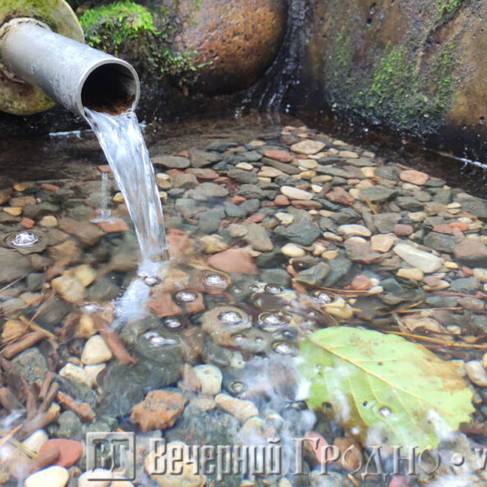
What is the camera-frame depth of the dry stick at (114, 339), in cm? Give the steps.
Edges: (93, 313), (128, 364)
Real size across the line of sight ≈ 3.7 cm
Size in pixels = sqrt((128 - 93)^2 + (364 - 313)^2) = 62 px
Focal length ≈ 610 px
Distance = focal length * real size / size in pixels = 610 * 3.7 / 62 = 36.4 cm
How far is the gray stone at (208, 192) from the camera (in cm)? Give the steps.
Edges: (187, 193), (229, 193)
Real size across the line of sight ≈ 3.8 cm
Size in pixels = 229 - 187 = 42 px
Distance = focal length * real size / size in pixels = 610 * 3.8 / 42 = 55.2 cm
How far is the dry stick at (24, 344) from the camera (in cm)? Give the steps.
Edges: (3, 356), (44, 333)
Real size across the line of sight ≈ 2.8 cm
Size in pixels = sqrt((44 - 3)^2 + (356 - 333)^2) = 47 px
Distance = focal length * real size / size in pixels = 610 * 2.8 / 47 = 36.3 cm
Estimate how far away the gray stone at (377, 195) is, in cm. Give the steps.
Edges: (360, 200), (396, 190)
Real size across the line of sight ≈ 3.4 cm
Size in pixels = sqrt((396 - 360)^2 + (200 - 190)^2) = 37 px
Distance = focal length * real size / size in pixels = 610 * 3.4 / 37 = 56.1 cm
